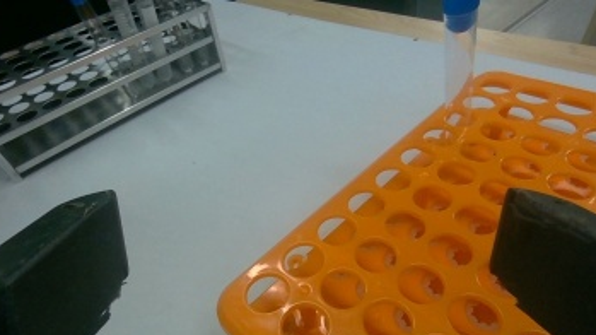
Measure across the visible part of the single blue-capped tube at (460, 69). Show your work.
Real span ≈ 1.3 cm
Edges: (446, 69), (473, 69)
Span in pixels = 473 − 446 = 27 px
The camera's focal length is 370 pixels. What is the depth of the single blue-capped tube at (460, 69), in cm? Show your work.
Depth = focal length × real span / span in pixels = 370 × 1.3 / 27 = 17.8 cm
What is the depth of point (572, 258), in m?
0.065
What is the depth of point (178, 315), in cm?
21.3
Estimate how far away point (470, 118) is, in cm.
22.0
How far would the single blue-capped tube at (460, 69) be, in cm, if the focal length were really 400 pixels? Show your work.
Depth = focal length × real span / span in pixels = 400 × 1.3 / 27 = 19.3 cm
